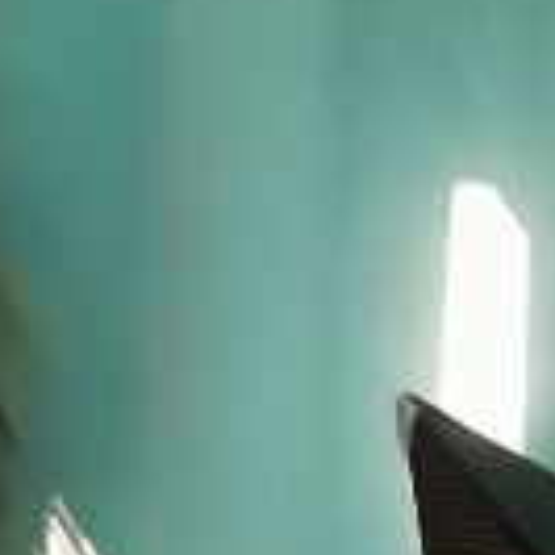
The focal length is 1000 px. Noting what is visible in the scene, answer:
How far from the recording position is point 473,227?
43.2 centimetres

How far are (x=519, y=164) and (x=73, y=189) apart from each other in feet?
0.659

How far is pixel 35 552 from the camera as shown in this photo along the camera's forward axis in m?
0.346

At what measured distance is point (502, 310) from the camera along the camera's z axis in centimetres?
44.3

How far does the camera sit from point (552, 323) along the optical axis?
0.457 meters

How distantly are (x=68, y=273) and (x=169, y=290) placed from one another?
0.127 ft

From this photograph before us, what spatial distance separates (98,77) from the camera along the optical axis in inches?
13.52

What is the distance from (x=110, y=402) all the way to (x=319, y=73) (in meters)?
0.148

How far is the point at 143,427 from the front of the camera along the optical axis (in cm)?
36.4

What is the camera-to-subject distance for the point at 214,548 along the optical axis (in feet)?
1.245

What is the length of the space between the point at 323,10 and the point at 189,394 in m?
0.155

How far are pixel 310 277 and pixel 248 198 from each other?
4.2cm

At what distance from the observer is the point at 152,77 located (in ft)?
1.159

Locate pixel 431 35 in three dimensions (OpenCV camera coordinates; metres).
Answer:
(0.063, -0.099, 0.411)

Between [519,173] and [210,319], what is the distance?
0.158 m

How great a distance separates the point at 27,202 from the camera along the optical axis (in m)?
0.336

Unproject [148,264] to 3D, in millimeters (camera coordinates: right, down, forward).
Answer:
(-47, -5, 360)

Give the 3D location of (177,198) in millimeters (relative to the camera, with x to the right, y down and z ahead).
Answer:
(-36, -29, 364)
